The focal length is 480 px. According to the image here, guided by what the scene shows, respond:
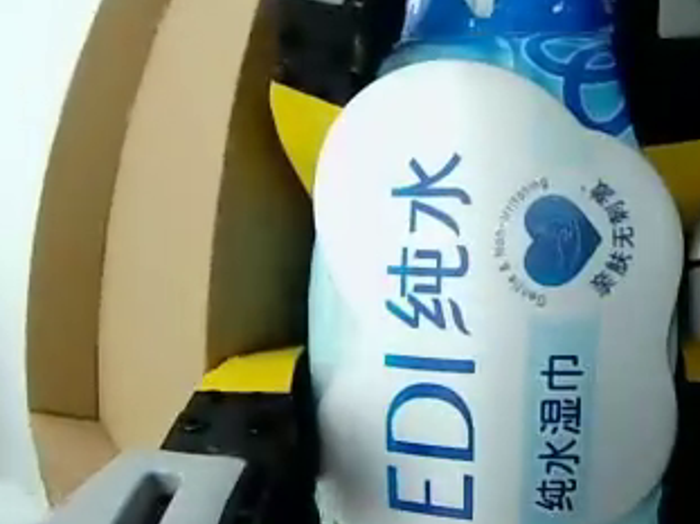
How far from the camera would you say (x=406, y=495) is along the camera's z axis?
0.088m

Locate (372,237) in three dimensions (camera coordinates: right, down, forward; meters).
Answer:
(0.005, -0.005, 0.095)

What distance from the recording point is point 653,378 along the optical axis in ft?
0.242

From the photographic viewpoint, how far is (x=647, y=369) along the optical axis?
0.074 meters

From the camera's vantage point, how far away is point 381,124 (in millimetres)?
96

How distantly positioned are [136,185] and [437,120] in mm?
175

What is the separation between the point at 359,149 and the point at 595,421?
7.2 cm

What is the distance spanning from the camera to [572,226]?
0.259ft

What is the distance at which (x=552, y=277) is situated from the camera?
80 mm

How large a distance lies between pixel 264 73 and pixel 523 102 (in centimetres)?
6.6

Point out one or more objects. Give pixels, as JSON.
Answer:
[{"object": "open shoe box", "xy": [151, 181]}]

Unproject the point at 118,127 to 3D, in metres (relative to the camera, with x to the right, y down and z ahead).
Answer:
(-0.127, -0.061, 0.227)

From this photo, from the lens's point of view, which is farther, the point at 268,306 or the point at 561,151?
the point at 268,306

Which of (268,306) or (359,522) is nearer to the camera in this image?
(359,522)

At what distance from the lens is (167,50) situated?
226mm

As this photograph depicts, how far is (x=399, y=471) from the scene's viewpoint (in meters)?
0.089
